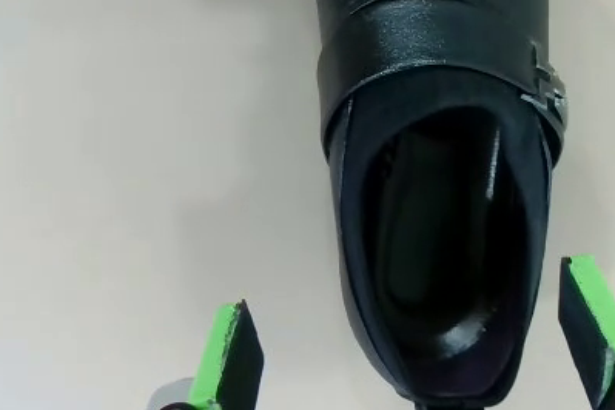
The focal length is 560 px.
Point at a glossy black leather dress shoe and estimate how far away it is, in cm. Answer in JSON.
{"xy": [444, 104], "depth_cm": 13.9}
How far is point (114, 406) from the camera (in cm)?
29.7
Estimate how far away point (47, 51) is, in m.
0.233
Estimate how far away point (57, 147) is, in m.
0.247
